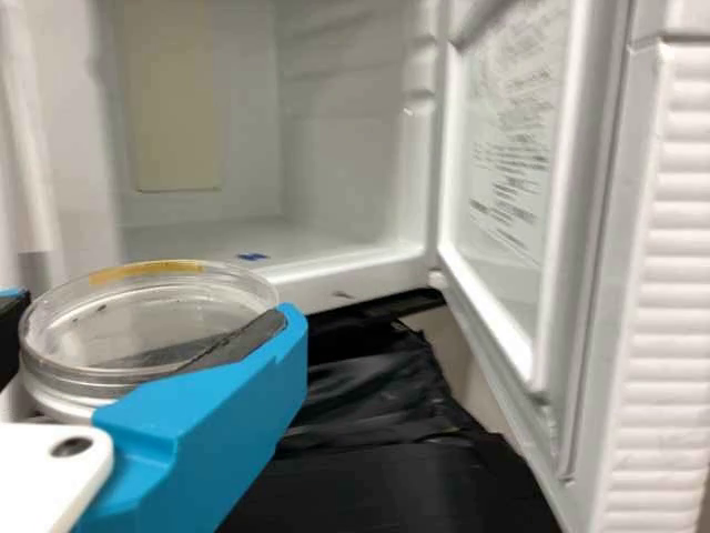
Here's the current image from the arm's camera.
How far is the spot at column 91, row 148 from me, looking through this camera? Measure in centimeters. 27.0 centimeters
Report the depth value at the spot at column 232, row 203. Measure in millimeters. 604 millimeters
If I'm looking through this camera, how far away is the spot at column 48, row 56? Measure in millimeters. 251 millimeters
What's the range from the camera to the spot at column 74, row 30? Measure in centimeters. 25.5 centimeters
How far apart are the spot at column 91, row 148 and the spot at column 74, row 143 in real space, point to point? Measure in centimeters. 0.8 centimeters
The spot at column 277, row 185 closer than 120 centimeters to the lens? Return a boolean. true
